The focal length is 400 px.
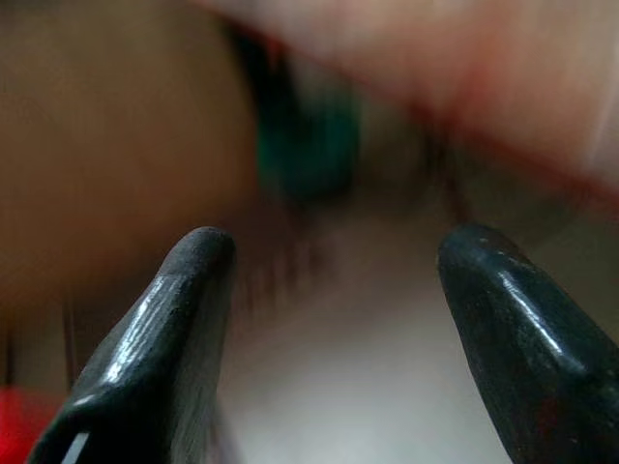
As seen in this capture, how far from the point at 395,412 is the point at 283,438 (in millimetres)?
240

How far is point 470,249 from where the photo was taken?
8.8 centimetres

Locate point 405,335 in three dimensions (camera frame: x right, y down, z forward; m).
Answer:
(0.204, 0.232, 0.876)

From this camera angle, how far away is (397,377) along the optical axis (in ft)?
2.77

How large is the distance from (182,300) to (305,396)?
2.826 feet

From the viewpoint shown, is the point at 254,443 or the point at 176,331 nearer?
the point at 176,331

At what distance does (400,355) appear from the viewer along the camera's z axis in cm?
86.0

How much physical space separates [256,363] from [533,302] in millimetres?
908

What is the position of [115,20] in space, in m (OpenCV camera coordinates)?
(-0.456, -0.486, 0.895)

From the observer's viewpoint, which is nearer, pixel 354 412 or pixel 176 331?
pixel 176 331

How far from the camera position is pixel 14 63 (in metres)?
0.86

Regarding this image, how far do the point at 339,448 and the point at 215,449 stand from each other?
265mm

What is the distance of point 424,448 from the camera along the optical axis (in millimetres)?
784

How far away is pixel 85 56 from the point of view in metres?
0.91

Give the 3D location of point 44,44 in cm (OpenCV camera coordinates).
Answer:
(-60.0, -41.6, 86.6)

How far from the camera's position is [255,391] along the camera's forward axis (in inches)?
34.53

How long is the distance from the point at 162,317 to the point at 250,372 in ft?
2.96

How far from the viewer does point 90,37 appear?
2.926ft

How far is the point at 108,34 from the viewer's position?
0.90m

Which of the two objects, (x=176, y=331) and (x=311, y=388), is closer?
(x=176, y=331)

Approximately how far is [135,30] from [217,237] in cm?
103.1
